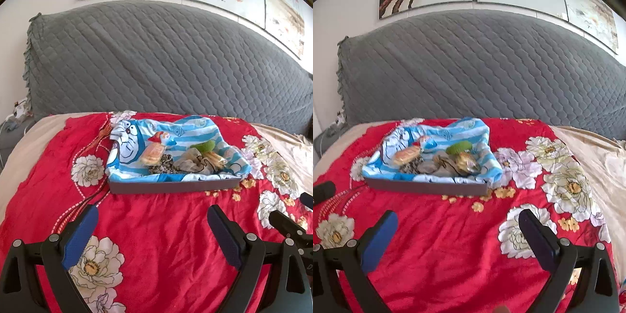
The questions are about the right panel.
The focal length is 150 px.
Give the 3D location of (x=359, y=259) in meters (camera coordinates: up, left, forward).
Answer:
(-0.051, 0.055, 0.044)

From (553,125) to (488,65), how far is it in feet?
1.403

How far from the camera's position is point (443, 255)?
191 millimetres

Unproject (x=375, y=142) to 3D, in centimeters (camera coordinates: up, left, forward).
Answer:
(5.7, 34.5, 46.6)

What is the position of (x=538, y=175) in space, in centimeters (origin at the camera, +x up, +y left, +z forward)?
(-4.2, -16.5, 32.5)

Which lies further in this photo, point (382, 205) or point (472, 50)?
point (472, 50)

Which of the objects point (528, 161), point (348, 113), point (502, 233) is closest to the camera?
point (502, 233)

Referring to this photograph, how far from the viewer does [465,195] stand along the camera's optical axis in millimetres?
294

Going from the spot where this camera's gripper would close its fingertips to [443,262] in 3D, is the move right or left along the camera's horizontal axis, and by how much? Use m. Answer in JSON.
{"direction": "left", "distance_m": 0.031}

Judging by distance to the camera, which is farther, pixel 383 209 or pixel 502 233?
pixel 383 209

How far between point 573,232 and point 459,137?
0.383m

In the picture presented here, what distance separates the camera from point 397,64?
1.787 ft

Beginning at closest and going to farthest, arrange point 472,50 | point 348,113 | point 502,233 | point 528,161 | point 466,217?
point 502,233 → point 466,217 → point 528,161 → point 472,50 → point 348,113

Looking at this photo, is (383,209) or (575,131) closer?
(383,209)

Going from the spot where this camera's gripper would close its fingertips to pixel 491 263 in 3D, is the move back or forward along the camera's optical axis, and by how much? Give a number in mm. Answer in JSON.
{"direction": "forward", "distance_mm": 54}

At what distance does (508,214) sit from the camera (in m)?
0.237

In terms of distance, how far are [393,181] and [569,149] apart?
0.480 metres

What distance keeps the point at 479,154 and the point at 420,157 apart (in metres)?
0.145

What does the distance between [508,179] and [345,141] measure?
70.9 centimetres

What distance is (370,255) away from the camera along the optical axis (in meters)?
0.054

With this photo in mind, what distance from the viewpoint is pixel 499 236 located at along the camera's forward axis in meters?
0.214

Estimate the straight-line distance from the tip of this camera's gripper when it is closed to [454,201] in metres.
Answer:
0.163

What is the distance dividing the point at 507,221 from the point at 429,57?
684 mm

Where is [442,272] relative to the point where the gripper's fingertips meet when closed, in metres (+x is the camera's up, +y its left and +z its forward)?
(-0.123, 0.030, 0.041)

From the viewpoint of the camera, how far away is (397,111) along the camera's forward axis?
0.656 meters

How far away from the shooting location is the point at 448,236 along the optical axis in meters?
0.220

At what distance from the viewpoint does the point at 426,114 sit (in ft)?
2.184
